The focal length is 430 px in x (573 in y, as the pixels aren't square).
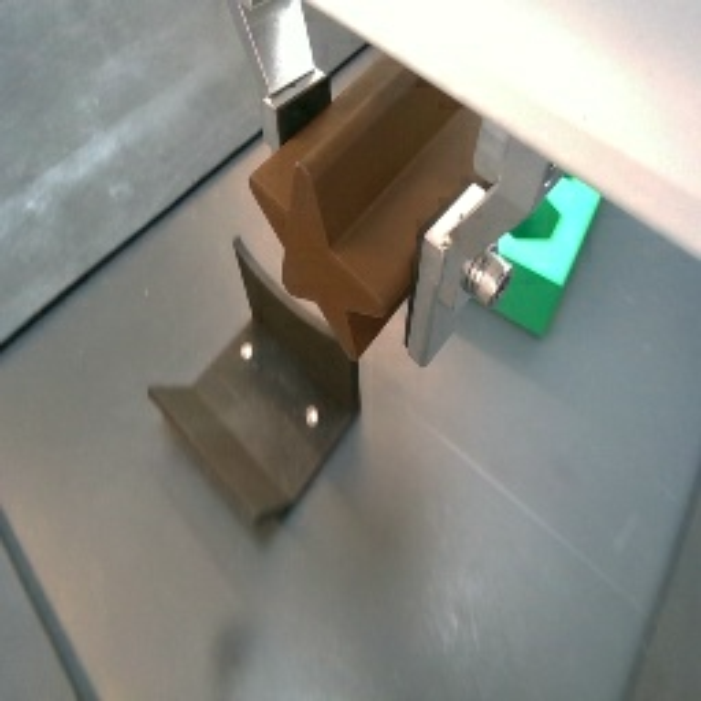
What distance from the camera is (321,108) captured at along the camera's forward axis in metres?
0.14

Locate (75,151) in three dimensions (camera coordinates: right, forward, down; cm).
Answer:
(-26.8, 42.5, -14.9)

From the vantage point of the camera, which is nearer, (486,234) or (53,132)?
(486,234)

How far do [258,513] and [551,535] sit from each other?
0.19m

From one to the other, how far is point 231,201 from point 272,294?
0.18m

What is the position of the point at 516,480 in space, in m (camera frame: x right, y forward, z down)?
(0.123, 0.301, 0.069)

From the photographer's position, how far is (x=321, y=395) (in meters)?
0.34

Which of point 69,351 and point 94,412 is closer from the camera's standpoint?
point 94,412

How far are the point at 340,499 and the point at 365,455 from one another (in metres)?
0.03

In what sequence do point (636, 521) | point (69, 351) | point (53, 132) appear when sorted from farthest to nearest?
point (53, 132) > point (69, 351) > point (636, 521)

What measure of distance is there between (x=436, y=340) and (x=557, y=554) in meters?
0.22

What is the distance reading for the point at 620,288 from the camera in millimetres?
374

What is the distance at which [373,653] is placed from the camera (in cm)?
25.8

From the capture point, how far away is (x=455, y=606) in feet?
0.87

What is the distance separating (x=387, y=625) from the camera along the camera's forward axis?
0.26m

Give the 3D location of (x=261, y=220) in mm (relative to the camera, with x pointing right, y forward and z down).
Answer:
(-86, 451, -103)

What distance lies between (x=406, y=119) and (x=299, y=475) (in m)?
0.23

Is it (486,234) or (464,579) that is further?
(464,579)

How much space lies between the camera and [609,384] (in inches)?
13.01

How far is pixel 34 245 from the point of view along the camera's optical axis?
40.4 centimetres

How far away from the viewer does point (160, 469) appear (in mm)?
326

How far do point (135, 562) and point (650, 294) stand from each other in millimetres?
443

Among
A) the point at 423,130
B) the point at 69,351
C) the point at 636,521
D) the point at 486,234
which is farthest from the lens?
the point at 69,351
